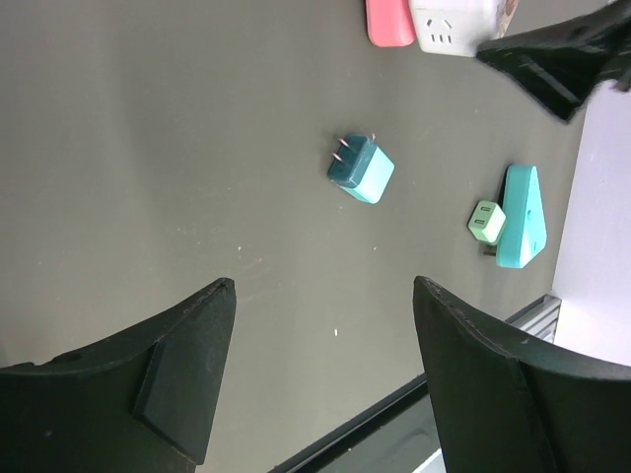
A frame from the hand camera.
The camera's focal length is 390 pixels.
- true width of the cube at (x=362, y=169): 5 cm
